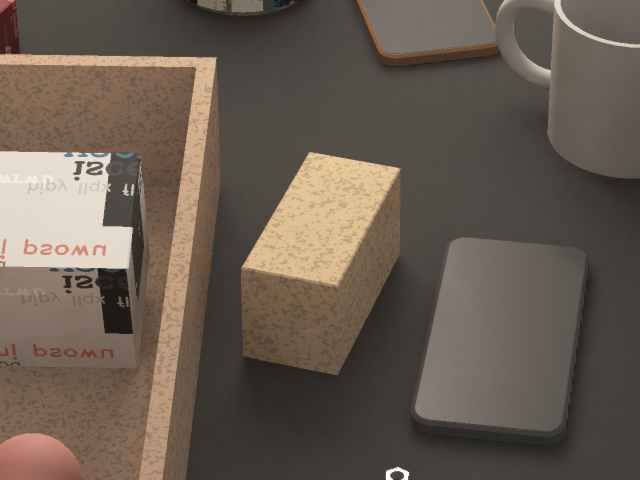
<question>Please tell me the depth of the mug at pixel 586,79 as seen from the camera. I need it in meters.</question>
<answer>1.35 m</answer>
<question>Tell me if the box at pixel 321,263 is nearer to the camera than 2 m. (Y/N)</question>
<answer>Y</answer>
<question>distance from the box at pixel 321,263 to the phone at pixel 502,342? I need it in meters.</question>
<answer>0.09 m</answer>
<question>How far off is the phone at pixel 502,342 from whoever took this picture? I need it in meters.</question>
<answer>1.25 m</answer>
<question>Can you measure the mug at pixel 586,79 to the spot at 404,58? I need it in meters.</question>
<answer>0.14 m</answer>
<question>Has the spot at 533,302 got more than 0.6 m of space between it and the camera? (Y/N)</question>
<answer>Y</answer>
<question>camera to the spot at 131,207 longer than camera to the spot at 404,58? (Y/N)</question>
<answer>N</answer>
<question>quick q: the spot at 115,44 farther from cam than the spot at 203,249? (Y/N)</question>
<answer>Y</answer>
